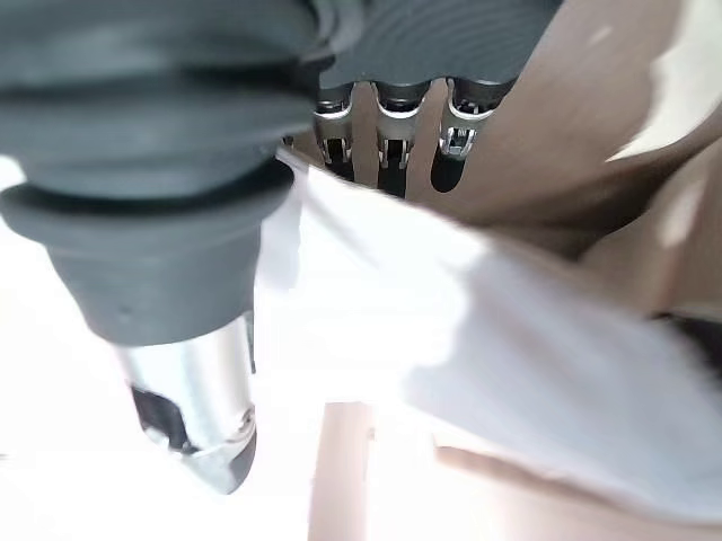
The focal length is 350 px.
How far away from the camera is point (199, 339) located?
7.0 centimetres

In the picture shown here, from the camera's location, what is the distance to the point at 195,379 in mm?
73

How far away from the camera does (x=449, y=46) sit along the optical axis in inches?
3.05

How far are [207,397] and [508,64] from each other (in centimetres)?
10.3

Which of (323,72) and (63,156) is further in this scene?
(323,72)

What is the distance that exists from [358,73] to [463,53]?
0.024m

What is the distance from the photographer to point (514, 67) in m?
0.087

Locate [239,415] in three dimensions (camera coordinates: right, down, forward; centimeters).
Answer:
(-2.4, 3.0, 8.4)

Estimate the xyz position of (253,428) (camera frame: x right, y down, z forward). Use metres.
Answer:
(-0.023, 0.036, 0.090)

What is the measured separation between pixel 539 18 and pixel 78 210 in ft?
0.309

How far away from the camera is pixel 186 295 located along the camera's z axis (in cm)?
6.3

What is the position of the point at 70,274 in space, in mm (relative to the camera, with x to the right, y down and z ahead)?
(-46, -2, 60)

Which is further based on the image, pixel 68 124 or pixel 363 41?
pixel 363 41

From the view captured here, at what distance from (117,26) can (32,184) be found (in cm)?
2.8

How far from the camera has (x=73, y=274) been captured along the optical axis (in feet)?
0.195

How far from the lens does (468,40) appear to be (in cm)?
7.6

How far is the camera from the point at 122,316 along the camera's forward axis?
0.063 m

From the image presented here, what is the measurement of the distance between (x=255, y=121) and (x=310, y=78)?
1.6 centimetres

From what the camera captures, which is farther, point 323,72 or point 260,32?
point 323,72

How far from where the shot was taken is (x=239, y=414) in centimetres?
8.3
